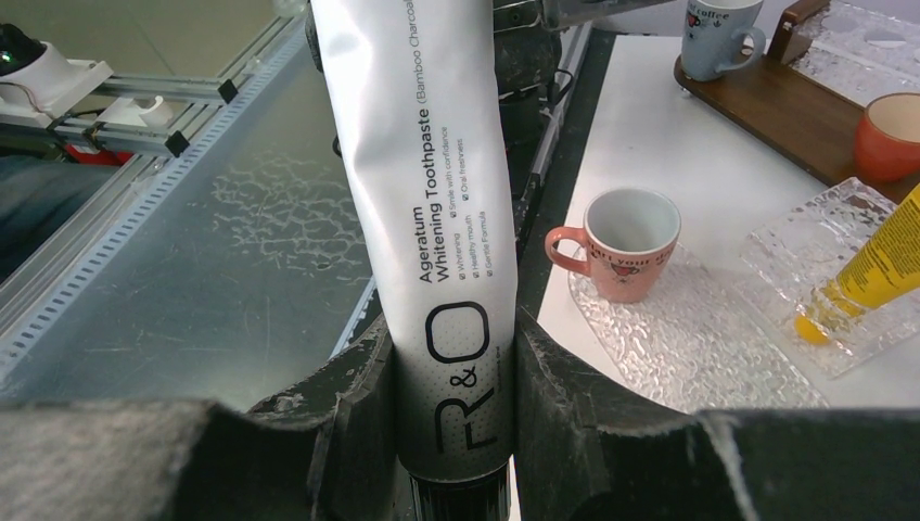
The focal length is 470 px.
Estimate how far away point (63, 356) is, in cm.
47.2
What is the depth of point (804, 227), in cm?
33.2
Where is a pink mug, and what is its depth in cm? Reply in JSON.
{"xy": [627, 236], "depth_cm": 38.0}
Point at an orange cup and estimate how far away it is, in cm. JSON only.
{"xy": [886, 151], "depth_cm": 37.7}
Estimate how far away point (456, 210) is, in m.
0.108
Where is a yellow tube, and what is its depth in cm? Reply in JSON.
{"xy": [880, 274], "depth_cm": 27.8}
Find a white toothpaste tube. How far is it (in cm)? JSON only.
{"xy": [407, 51], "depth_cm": 10.2}
